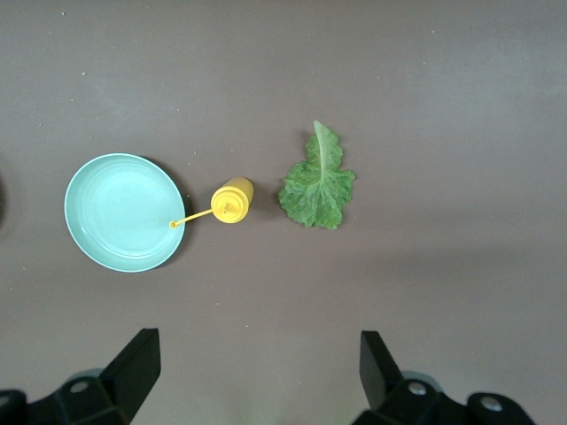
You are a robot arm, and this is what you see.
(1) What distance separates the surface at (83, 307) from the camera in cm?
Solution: 61.8 centimeters from the camera.
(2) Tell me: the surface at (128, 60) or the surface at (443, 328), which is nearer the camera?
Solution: The surface at (128, 60) is nearer.
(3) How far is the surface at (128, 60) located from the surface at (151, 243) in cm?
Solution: Around 29.4 centimeters, point to point.
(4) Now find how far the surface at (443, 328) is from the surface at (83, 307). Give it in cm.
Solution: I get 65.3 centimeters.
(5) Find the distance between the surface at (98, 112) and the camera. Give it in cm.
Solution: It's roughly 54.7 centimeters from the lens.
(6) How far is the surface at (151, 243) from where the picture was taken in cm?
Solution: 58.4 centimeters, roughly.
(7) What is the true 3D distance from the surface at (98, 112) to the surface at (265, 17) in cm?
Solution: They're about 30.3 centimeters apart.
